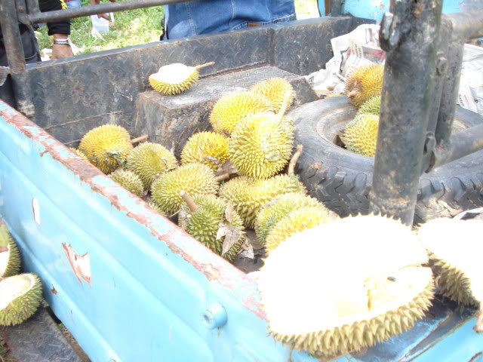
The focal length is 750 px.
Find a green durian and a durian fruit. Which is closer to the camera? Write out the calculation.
Green durian: pixel (256, 194), depth ≈ 169.3 cm
Durian fruit: pixel (346, 286), depth ≈ 112.9 cm
Compare the depths: 112.9 < 169.3
Answer: durian fruit
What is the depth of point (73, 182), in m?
1.471
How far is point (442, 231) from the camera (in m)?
1.195
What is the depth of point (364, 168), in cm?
165.8
